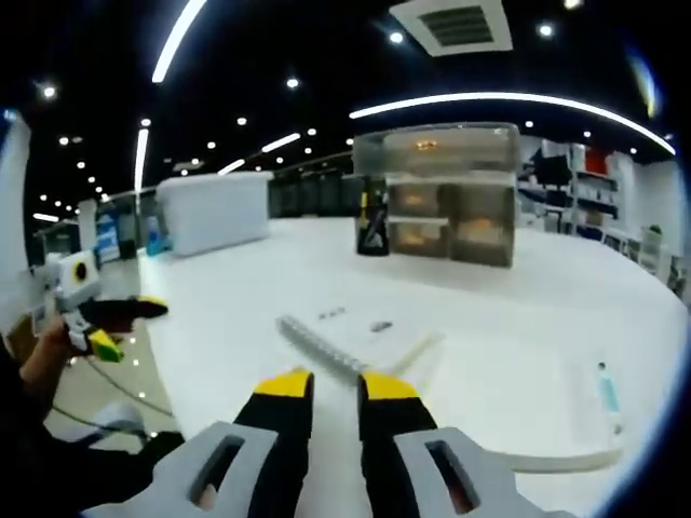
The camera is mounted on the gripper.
Comparing the spot at (251, 365) with the spot at (417, 222), the nearer to the camera is the spot at (251, 365).
In the real scene, the spot at (446, 132) and the spot at (239, 244) are separated by 27.9 inches, point to point.
Of the spot at (404, 400) and the spot at (443, 384), the shallower in depth is the spot at (404, 400).
The range from the camera to the spot at (446, 132) is 8.6 inches.
The spot at (219, 199) has a depth from the camera of 24.8 inches.
From the viewpoint of this photo, the spot at (239, 244) is 29.0 inches away.
The distance of the spot at (404, 400) from the spot at (251, 365) is about 4.8 inches.
In the real scene, the spot at (417, 222) and the spot at (219, 199) are separated by 23.2 inches, point to point.
